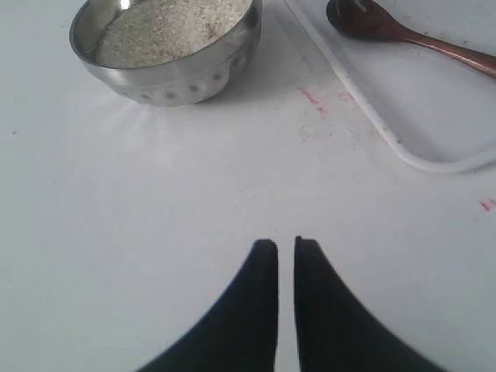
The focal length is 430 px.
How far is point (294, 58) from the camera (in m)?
0.485
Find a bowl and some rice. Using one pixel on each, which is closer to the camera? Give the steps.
Bowl: pixel (191, 78), depth ≈ 39.1 cm
Rice: pixel (170, 25), depth ≈ 50.6 cm
Depths: 39.1 < 50.6
Closer: bowl
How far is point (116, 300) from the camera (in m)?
0.313
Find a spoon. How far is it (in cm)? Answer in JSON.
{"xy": [353, 14], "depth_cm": 48.9}
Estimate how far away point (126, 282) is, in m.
0.323
